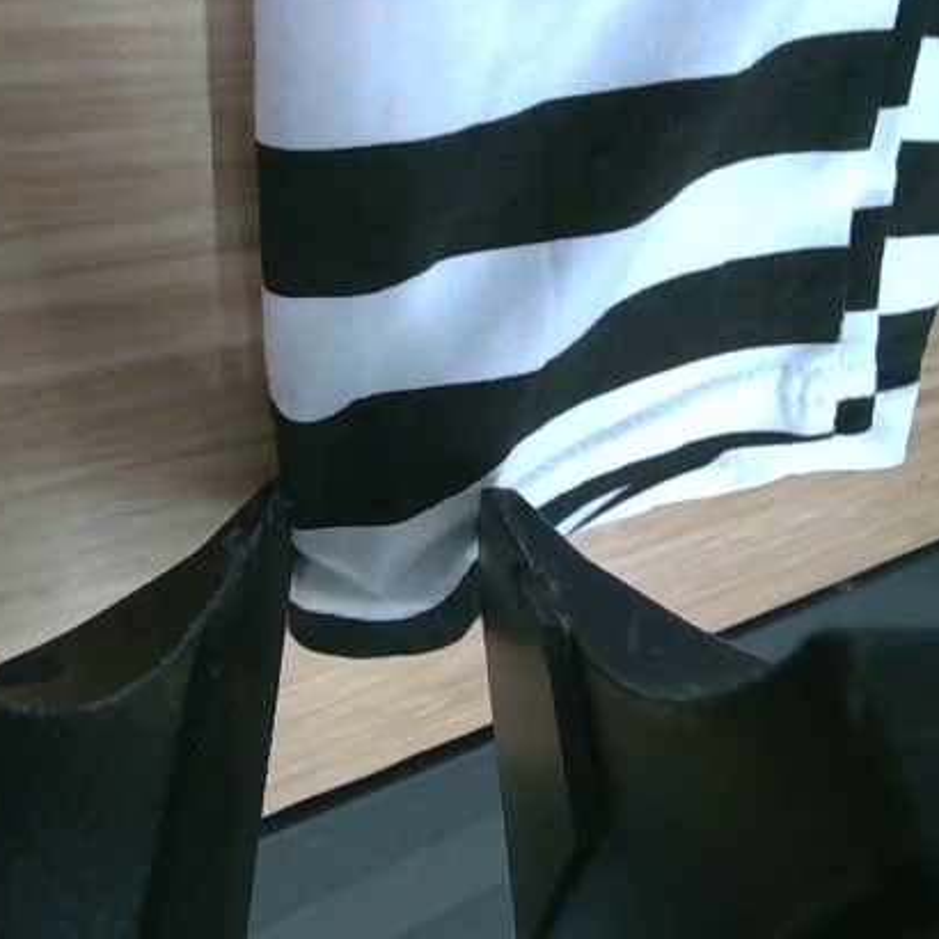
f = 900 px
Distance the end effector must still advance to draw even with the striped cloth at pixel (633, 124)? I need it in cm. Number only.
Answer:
3.3
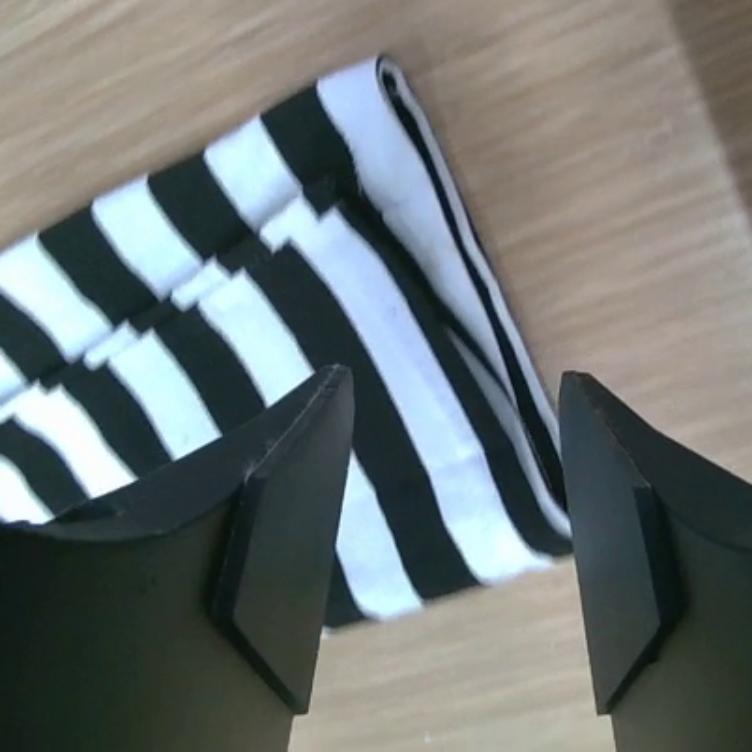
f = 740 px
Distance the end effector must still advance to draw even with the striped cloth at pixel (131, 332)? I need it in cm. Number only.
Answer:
5.4
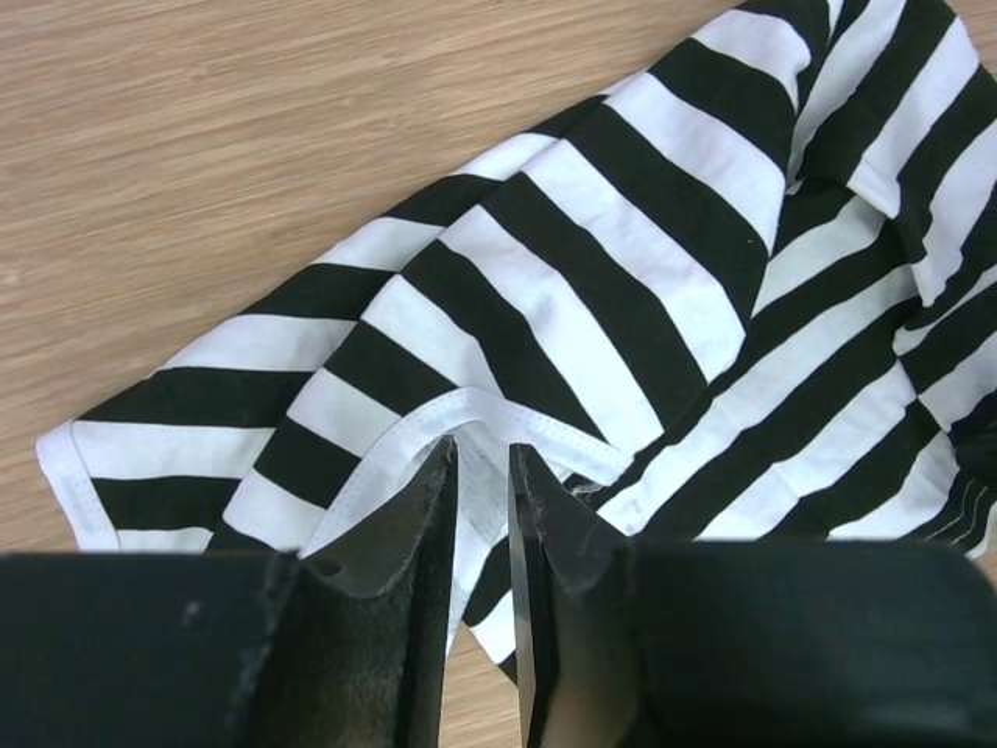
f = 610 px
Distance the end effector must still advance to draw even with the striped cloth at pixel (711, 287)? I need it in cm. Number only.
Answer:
6.1
